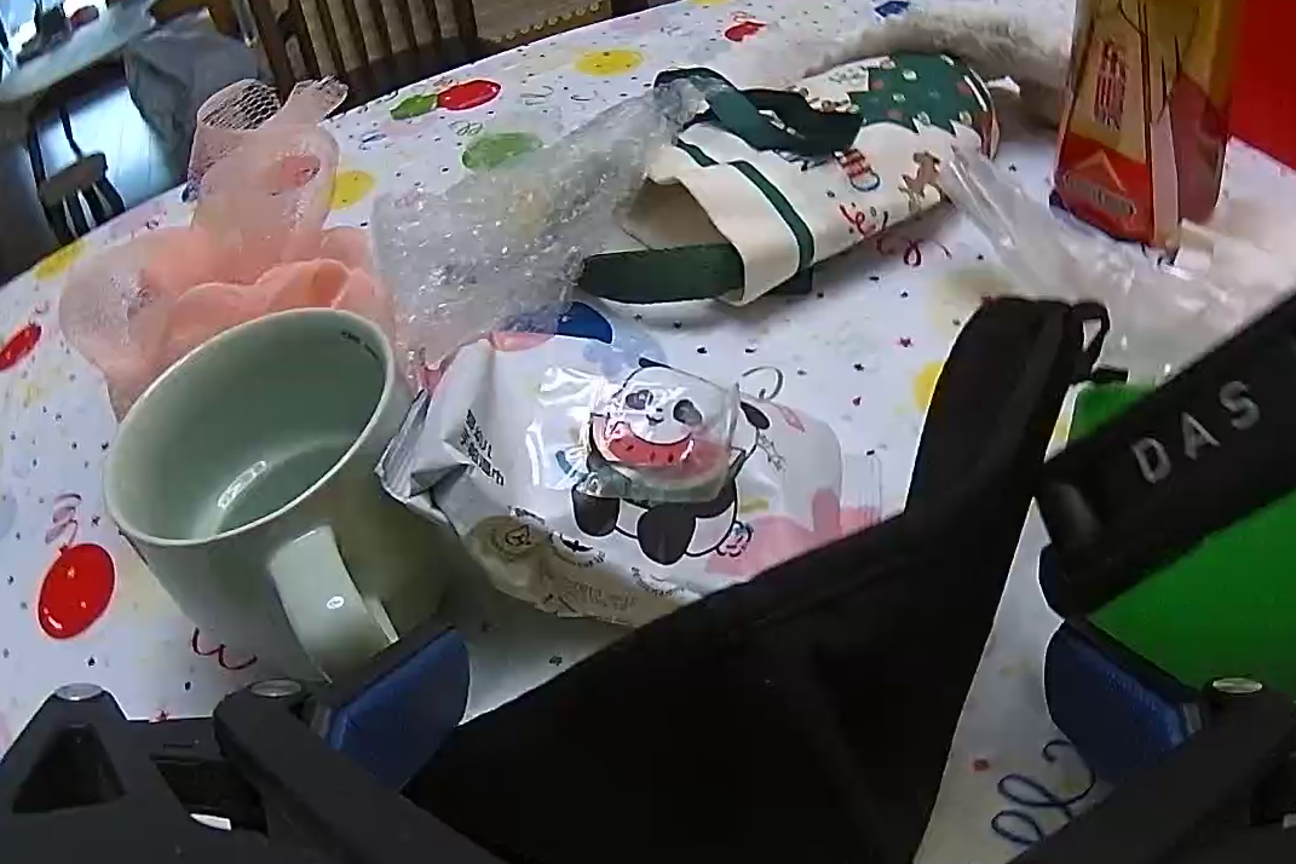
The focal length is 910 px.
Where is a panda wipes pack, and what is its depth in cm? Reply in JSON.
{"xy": [610, 483], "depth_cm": 22.2}
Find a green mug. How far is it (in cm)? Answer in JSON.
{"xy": [240, 483], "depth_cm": 23.0}
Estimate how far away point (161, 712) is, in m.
0.212
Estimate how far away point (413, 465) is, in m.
0.191
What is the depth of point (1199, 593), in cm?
18.2
